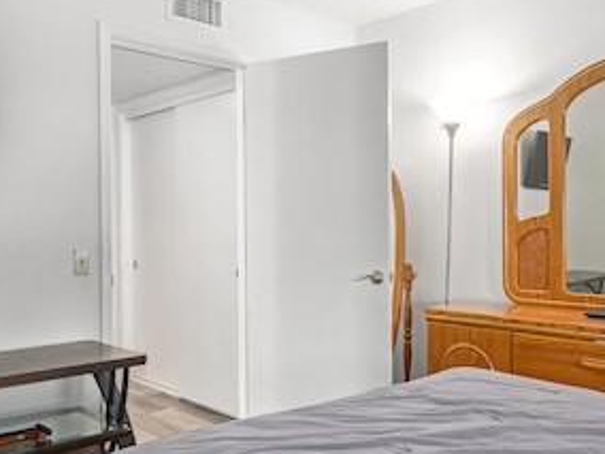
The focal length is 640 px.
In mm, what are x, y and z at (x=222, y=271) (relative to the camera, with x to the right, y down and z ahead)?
(-544, 303, 4307)

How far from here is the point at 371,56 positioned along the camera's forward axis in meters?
3.32

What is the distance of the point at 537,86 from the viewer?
349 cm

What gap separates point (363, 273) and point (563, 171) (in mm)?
1152

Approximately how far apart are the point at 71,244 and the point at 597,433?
7.33 feet

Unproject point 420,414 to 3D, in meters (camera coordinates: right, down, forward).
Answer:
(0.32, 0.50, 1.73)

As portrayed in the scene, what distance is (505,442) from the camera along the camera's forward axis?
151 centimetres

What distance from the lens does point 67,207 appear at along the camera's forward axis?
2.87 meters

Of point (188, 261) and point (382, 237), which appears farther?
point (188, 261)

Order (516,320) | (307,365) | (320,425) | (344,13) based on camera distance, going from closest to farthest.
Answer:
(320,425) → (516,320) → (307,365) → (344,13)

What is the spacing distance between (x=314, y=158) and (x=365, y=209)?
1.42ft

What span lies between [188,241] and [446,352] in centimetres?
212

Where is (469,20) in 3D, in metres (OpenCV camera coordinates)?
(0.97, -1.20, 3.79)

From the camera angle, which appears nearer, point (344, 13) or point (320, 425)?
point (320, 425)

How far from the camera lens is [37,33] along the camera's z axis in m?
2.80

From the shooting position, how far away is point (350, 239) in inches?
133

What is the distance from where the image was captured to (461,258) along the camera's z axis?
380 cm

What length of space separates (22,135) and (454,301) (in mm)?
2517

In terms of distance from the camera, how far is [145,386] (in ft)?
16.5

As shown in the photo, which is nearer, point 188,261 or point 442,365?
point 442,365

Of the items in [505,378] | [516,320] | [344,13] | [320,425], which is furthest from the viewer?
[344,13]

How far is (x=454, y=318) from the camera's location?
3.23m

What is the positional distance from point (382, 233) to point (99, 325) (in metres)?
1.45
